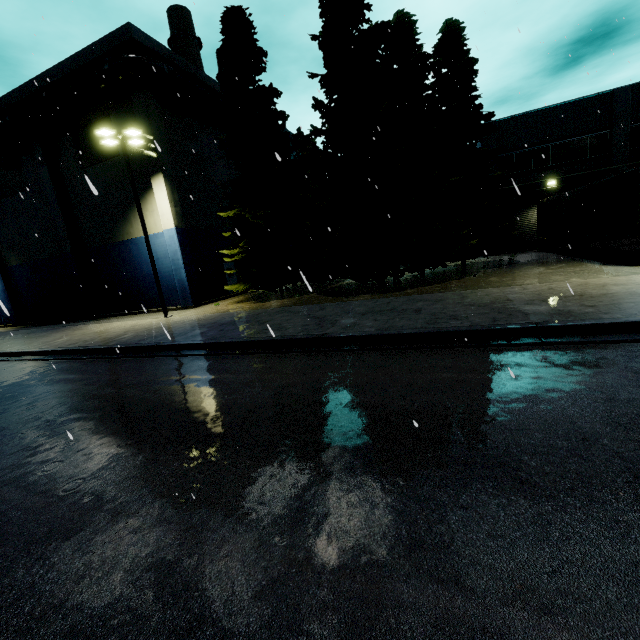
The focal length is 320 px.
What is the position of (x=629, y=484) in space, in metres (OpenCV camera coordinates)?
(2.70, 1.44, 2.79)

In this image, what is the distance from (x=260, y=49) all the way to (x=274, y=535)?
2345 centimetres

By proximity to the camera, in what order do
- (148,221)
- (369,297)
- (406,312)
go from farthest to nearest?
1. (148,221)
2. (369,297)
3. (406,312)

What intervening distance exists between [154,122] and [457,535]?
79.2ft

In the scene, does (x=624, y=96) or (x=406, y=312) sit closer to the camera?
(x=406, y=312)

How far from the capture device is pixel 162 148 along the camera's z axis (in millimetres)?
19641

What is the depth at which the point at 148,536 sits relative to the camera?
3.04 meters

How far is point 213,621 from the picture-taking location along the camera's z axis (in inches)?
87.1

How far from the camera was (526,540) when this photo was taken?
244cm

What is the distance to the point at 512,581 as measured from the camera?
217 cm

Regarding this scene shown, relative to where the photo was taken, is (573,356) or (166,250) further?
(166,250)

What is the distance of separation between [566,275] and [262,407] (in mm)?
13155

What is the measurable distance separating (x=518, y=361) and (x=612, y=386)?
1.36 meters

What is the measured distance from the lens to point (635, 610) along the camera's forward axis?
1.92 metres

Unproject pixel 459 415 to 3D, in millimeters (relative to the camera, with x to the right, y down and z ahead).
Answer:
(1851, 1267, 4246)

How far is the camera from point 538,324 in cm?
654

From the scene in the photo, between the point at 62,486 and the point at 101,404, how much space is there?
116 inches

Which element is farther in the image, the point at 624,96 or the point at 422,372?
the point at 624,96

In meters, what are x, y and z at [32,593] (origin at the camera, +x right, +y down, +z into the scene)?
(-2.36, 2.25, 2.63)

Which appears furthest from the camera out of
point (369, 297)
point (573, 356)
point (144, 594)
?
point (369, 297)

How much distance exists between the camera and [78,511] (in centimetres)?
353

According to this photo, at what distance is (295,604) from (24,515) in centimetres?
344

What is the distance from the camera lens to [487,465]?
129 inches
